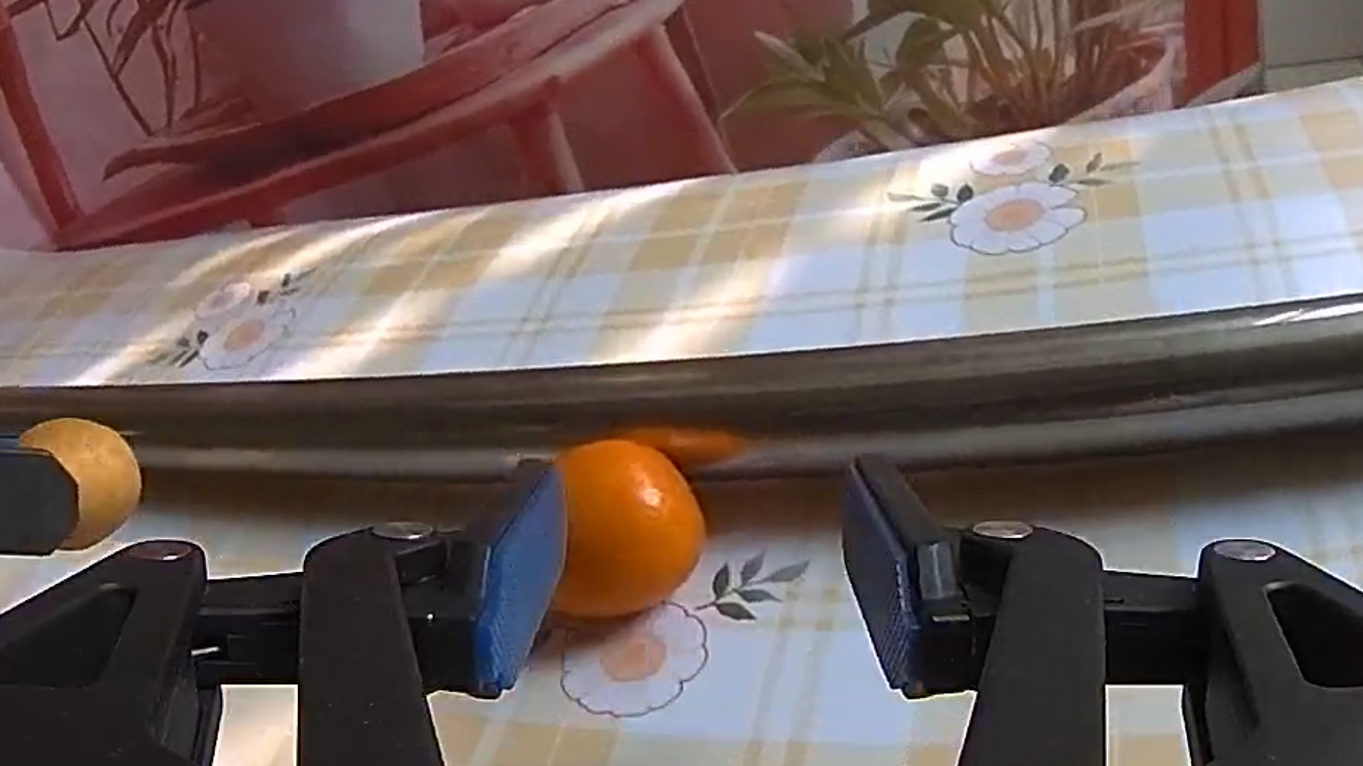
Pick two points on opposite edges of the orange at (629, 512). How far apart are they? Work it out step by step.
Real size ≈ 3.5 cm
Opposite edges: (627, 615), (631, 440)
Apparent size = sqrt((631 - 627)^2 + (615 - 440)^2) = 175 px
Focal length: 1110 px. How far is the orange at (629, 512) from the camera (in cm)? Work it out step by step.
Distance = focal length * real size / apparent size = 1110 * 3.5 / 175 = 22.2 cm
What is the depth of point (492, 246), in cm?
37.2
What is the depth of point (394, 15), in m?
0.610
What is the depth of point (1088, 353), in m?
0.202
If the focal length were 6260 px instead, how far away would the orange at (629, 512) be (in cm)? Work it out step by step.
Distance = focal length * real size / apparent size = 6260 * 3.5 / 175 = 125.2 cm
